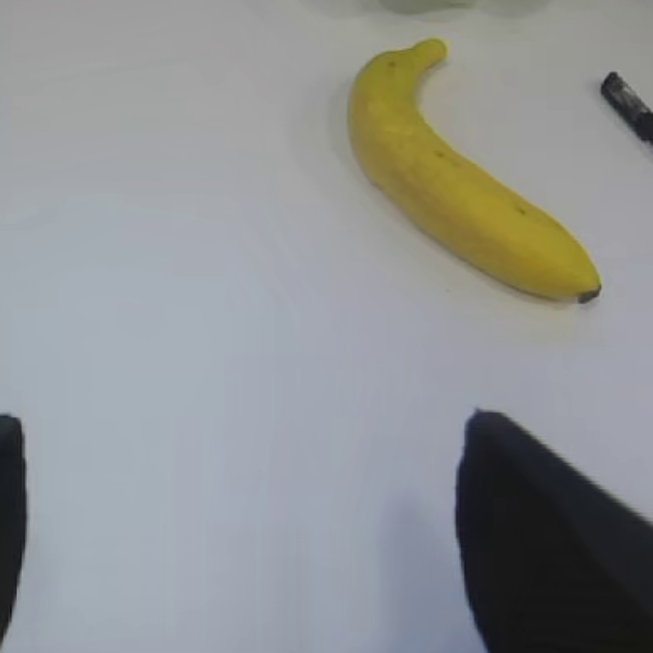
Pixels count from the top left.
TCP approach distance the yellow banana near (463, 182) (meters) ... 0.30
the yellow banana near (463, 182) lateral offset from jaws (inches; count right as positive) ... +4
